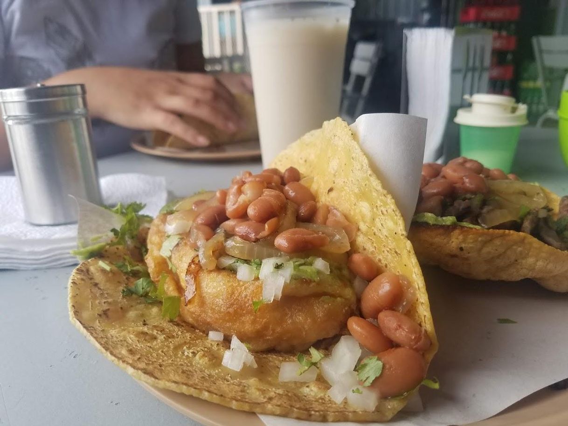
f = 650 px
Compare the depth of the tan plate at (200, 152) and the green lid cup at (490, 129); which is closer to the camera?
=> The green lid cup.
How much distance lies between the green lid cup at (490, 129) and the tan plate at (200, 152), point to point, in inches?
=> 13.8 inches.
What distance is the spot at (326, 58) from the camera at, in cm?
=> 64.0 centimeters.
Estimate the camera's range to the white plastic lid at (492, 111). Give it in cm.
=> 63.2 centimeters.
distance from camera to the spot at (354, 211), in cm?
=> 42.1 centimeters.
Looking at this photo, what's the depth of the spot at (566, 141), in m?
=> 0.656 meters.
